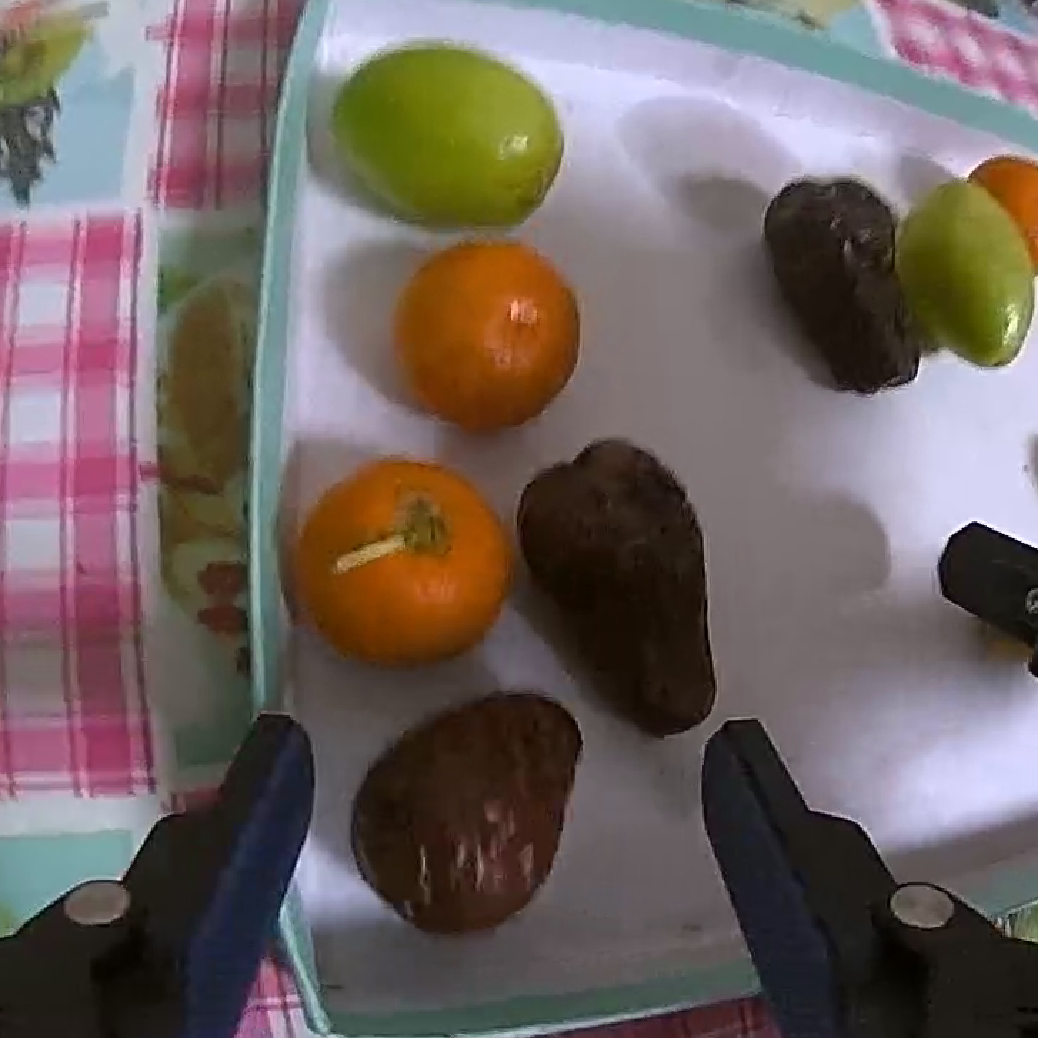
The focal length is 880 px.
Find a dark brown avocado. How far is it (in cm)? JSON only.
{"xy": [467, 810], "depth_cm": 13.0}
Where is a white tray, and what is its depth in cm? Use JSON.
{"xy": [908, 747], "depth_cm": 18.4}
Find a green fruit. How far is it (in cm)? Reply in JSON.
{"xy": [449, 133], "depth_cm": 16.5}
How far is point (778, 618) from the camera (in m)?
0.18
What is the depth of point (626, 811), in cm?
16.4
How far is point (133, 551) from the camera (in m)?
0.16
